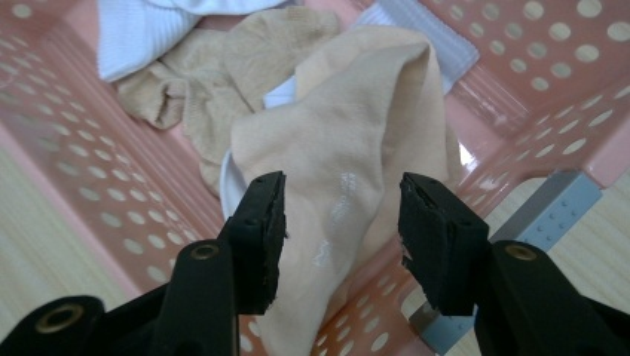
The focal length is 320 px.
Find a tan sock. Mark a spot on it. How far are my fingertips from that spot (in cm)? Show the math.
Where the fingertips would meet: at (340, 196), depth ~ 11.2 cm
Tan sock: at (360, 132), depth ~ 13.7 cm
Forward = object depth - fingertip depth = 13.7 - 11.2 = 2.5 cm
Right of the fingertips ~ 1.1 cm
Down from the fingertips ~ -2.6 cm
Straight-line distance = sqrt(forward**2 + right**2 + down**2) = sqrt(2.5**2 + 1.1**2 + (-2.6)**2) = 3.8 cm
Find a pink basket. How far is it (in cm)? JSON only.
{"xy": [538, 103], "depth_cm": 18.0}
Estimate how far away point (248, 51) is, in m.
0.187
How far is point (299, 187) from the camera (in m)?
0.153
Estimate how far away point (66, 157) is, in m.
0.140
